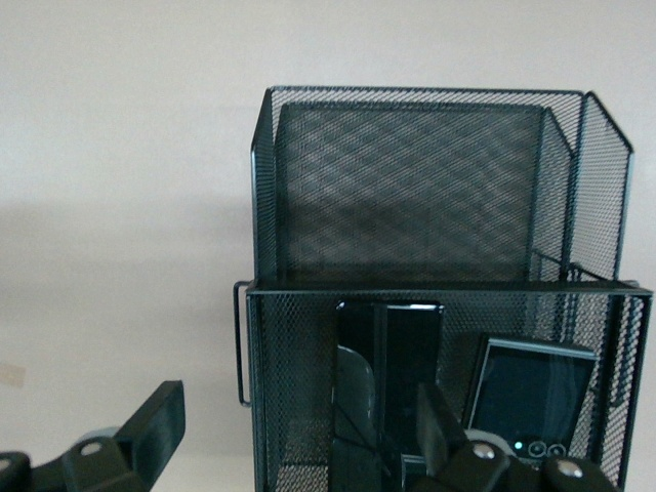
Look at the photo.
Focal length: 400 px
the squarish black phone @ column 528, row 394 depth value ... 26.2 centimetres
the longer black phone @ column 395, row 380 depth value ... 26.5 centimetres
the point at column 350, row 341 depth value ... 26.1 centimetres
the point at column 440, row 199 depth value ... 37.8 centimetres
the point at column 155, row 254 depth value ... 39.0 centimetres
the point at column 613, row 46 depth value ... 35.9 centimetres
the point at column 474, row 352 depth value ... 27.5 centimetres
range to the point at column 627, row 418 ... 26.0 centimetres
